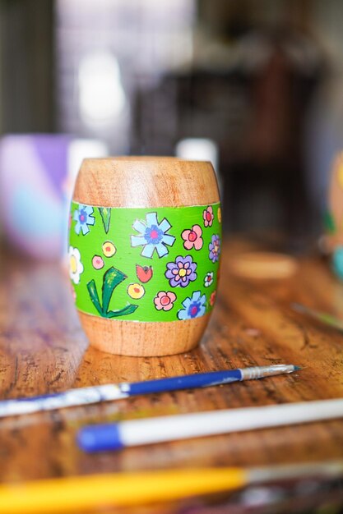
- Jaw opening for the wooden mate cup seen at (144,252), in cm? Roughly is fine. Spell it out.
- Eight centimetres.
